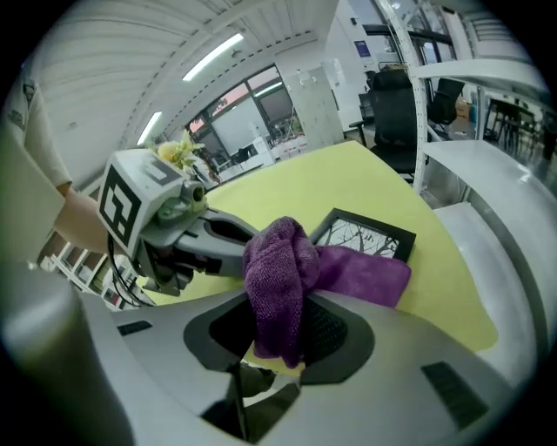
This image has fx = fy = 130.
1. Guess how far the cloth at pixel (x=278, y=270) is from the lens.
Seen from the camera, the cloth at pixel (x=278, y=270) lies at a depth of 8.4cm.
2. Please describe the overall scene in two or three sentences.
The view shows an indoor workspace with a yellow-green table, on which a black-framed picture of dark branches lies beside a purple cloth held by the gripper. A second robotic gripper bearing a black-and-white marker is visible at the left, and white shelving stands at the right. Office chairs, windows and bright ceiling lights appear in the background.
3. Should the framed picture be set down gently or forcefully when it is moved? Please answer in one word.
Gently.
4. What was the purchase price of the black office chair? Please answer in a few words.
The photo cannot show that.
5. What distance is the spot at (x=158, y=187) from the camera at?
The spot at (x=158, y=187) appears at a camera distance of 9.0cm.
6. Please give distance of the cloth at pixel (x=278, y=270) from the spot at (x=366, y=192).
A straight line from the cloth at pixel (x=278, y=270) to the spot at (x=366, y=192) would be 21.9cm long.
